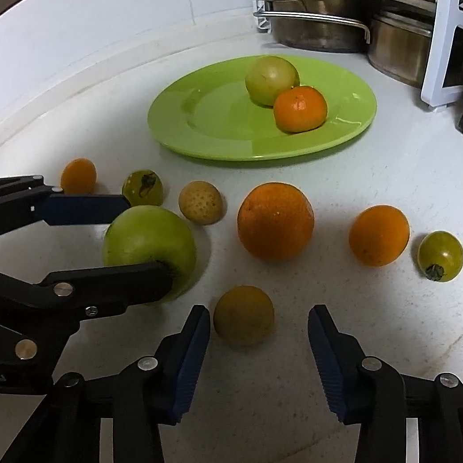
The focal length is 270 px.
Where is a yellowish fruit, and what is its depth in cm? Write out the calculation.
Position in the image: (243, 316)
Edges: (243, 285), (243, 345)
Size in pixels = 345 - 285 = 60 px
Actual size ≈ 2.7 cm
Distance = focal length * actual size / size in pixels = 270 * 2.7 / 60 = 12.2 cm
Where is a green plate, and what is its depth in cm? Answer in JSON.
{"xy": [204, 116], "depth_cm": 24.0}
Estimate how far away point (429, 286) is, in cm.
13.3
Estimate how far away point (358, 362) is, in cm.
7.6
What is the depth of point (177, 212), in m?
0.178
